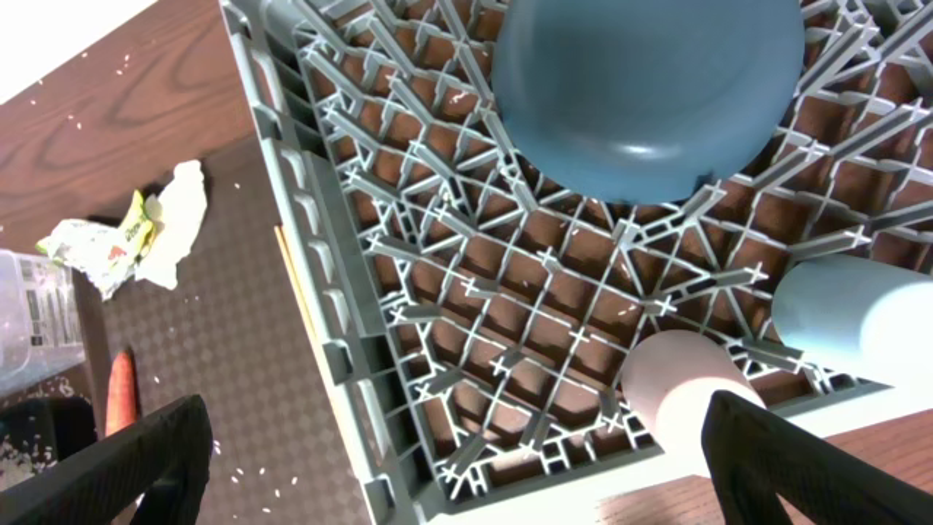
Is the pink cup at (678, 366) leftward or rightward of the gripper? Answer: right
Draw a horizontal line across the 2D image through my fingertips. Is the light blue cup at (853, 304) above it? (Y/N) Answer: Y.
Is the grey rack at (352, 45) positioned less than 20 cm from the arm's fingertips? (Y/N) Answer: N
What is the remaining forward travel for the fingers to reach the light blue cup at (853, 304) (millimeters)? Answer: 144 mm ahead.
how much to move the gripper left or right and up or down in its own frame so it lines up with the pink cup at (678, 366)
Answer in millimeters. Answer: Shift 126 mm right and 101 mm down.
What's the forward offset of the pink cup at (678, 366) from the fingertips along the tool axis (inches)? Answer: 6.1 in along the approach axis.
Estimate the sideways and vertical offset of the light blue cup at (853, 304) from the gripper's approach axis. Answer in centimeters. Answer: Shift 20.5 cm right and 5.2 cm down.
